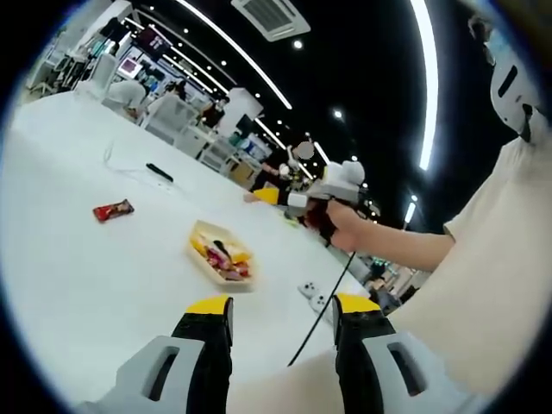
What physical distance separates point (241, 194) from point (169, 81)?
546.0cm

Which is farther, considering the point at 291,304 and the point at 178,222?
the point at 291,304

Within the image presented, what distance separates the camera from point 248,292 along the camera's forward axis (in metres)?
0.398

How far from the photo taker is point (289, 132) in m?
4.979

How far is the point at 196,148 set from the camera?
2.561 metres

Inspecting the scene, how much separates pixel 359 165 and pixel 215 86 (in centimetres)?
601.7

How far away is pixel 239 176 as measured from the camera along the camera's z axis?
14.544 feet

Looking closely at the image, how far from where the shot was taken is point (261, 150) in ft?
16.605

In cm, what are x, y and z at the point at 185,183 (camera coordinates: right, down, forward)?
(-37.2, -11.0, 64.6)

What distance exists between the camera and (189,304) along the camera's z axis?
0.249 m

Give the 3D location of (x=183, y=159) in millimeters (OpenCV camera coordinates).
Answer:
(-523, -279, 869)

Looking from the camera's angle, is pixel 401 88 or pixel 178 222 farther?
pixel 401 88

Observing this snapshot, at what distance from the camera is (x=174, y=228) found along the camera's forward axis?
385 mm

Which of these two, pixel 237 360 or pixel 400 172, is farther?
pixel 400 172

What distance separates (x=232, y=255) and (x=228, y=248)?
32mm

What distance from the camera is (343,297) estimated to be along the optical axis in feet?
0.318

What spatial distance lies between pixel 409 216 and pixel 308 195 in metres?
4.743
